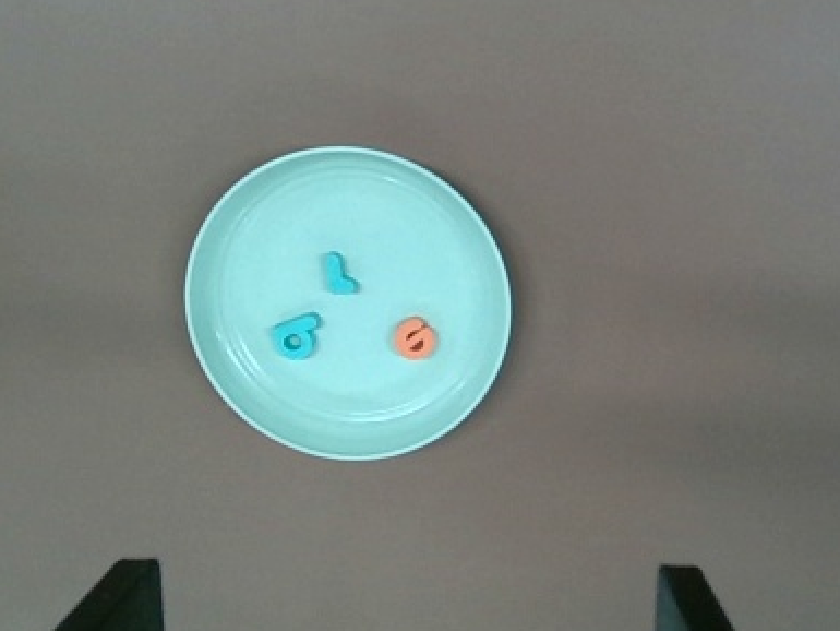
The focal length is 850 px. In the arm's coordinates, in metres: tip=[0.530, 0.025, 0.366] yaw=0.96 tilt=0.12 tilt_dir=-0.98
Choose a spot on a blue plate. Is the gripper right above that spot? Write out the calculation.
Blue plate: pixel (332, 252)
Where the gripper would land: (474, 241)
Gap right in the image ≈ -0.088 m
Gap up in the image ≈ -0.009 m
Image right, in the arm's axes = (cos(yaw), sin(yaw)) = (cos(0.96), sin(0.96)) = (0.574, 0.819)
Image up, in the arm's axes = (-sin(yaw), cos(yaw)) = (-0.819, 0.574)
Move = gap right × image right + gap up × image up = -0.088 × (0.574, 0.819) + (-0.009) × (-0.819, 0.574) = (-0.043, -0.077) m
Goal = tip + move = (0.530, 0.025) + (-0.043, -0.077) = (0.487, -0.052) m
Length of the move = √((-0.043)² + (-0.077)²) = 0.088 m
Lined up (within 0.02 m)? 0.088 ≥ 0.02, so no
